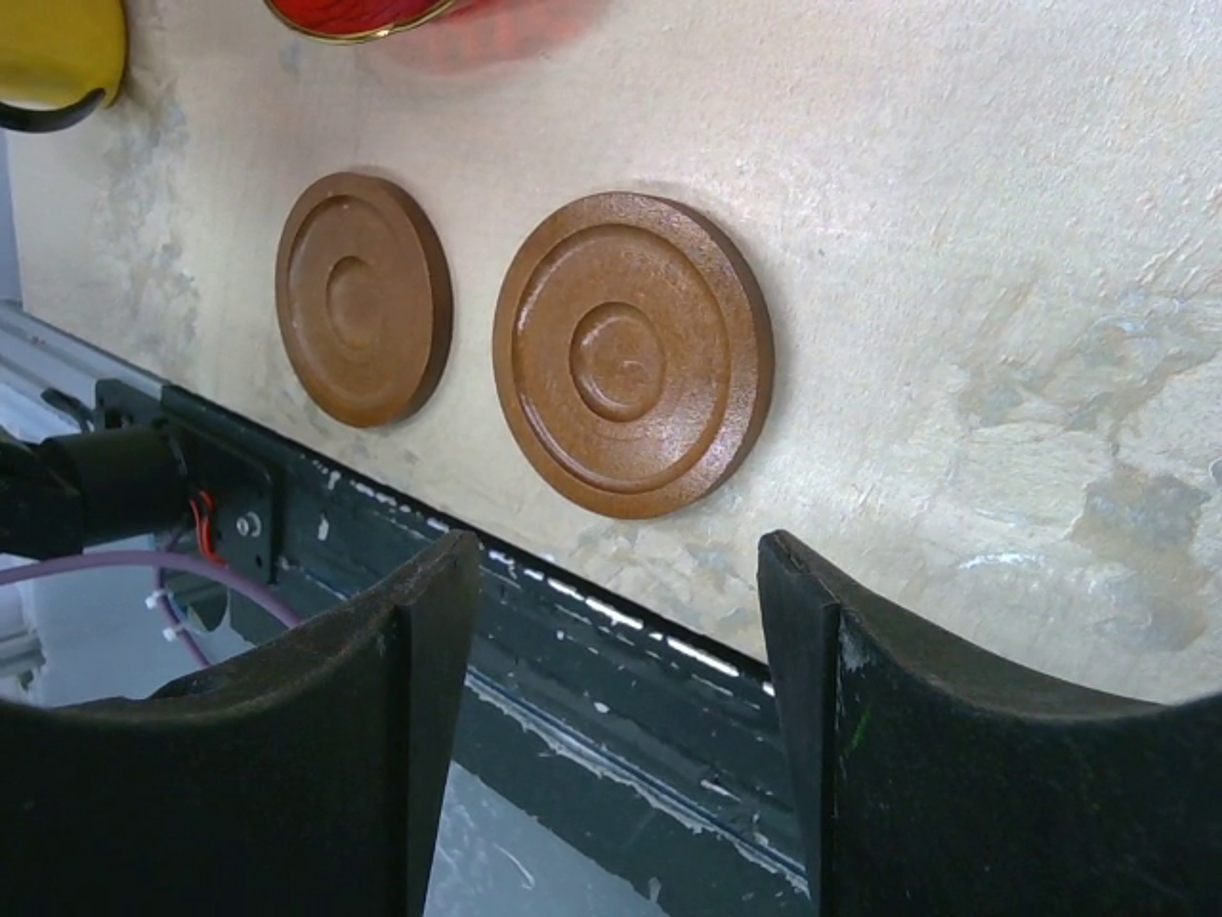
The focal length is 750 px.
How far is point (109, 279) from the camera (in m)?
0.474
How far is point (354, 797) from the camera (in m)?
0.081
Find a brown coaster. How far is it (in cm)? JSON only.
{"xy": [634, 362], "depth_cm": 25.6}
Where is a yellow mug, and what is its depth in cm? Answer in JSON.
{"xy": [62, 46], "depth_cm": 38.5}
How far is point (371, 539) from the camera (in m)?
0.362
